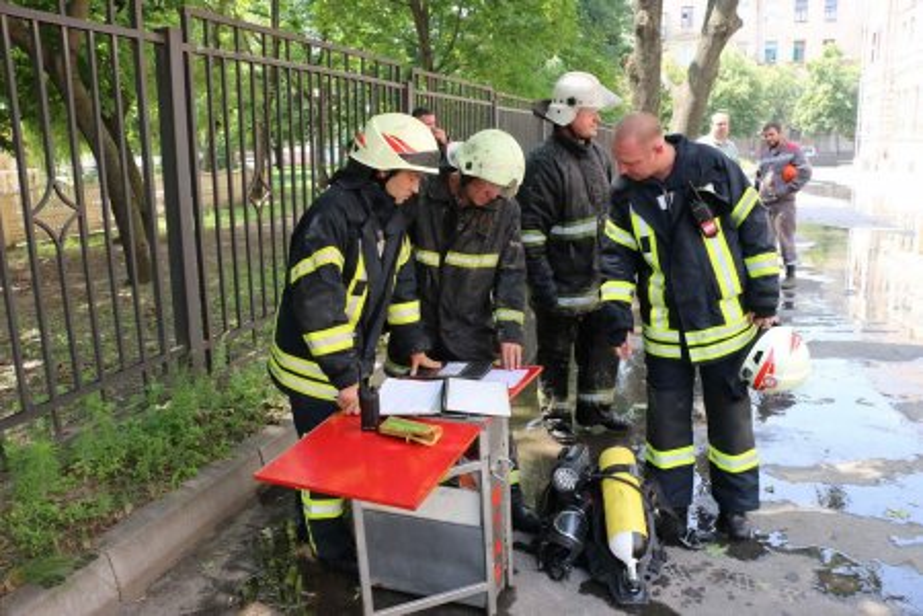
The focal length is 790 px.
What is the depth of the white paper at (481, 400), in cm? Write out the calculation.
Edge pixels: (444, 395), (509, 401)
True size ~ 24.9 cm
Apparent size = sqrt((509 - 444)**2 + (401 - 395)**2) = 65 px
Distance from the camera = focal length * true size / apparent size = 790 * 24.9 / 65 = 302.6 cm
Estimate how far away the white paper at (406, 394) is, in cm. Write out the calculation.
Edge pixels: (378, 396), (442, 396)
True size ~ 24.7 cm
Apparent size = 442 - 378 = 64 px
Distance from the camera = focal length * true size / apparent size = 790 * 24.7 / 64 = 304.9 cm
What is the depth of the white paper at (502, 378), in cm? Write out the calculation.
Edge pixels: (481, 378), (524, 378)
True size ~ 17.8 cm
Apparent size = 524 - 481 = 43 px
Distance from the camera = focal length * true size / apparent size = 790 * 17.8 / 43 = 327.0 cm
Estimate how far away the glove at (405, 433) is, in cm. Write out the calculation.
Edge pixels: (379, 422), (441, 437)
True size ~ 21.9 cm
Apparent size = sqrt((441 - 379)**2 + (437 - 422)**2) = 64 px
Distance from the camera = focal length * true size / apparent size = 790 * 21.9 / 64 = 270.3 cm
